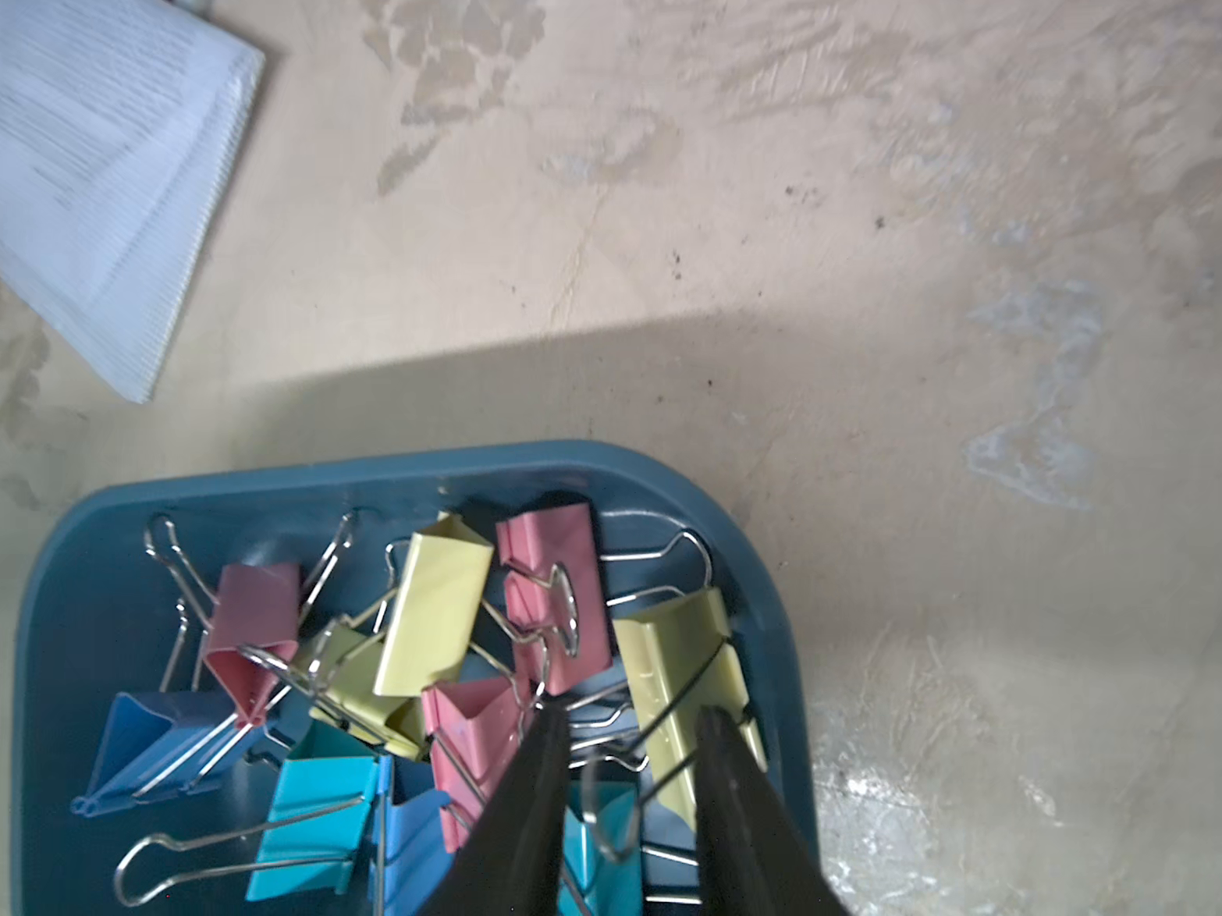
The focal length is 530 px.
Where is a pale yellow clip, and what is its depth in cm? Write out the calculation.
Pixel: (449, 556)
Edge pixels: (396, 599), (473, 619)
Size in pixels = sqrt((473 - 396)**2 + (619 - 599)**2) = 80 px
Real size ~ 2.5 cm
Depth = focal length * real size / size in pixels = 530 * 2.5 / 80 = 16.6 cm
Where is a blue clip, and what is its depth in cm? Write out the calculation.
Pixel: (413, 859)
Edge pixels: (375, 835), (443, 840)
Size in pixels = sqrt((443 - 375)**2 + (840 - 835)**2) = 68 px
Real size ~ 2.2 cm
Depth = focal length * real size / size in pixels = 530 * 2.2 / 68 = 17.1 cm
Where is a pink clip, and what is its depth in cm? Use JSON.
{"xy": [252, 615], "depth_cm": 19.0}
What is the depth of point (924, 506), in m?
0.154
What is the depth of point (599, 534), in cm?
18.4
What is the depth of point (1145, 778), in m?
0.136
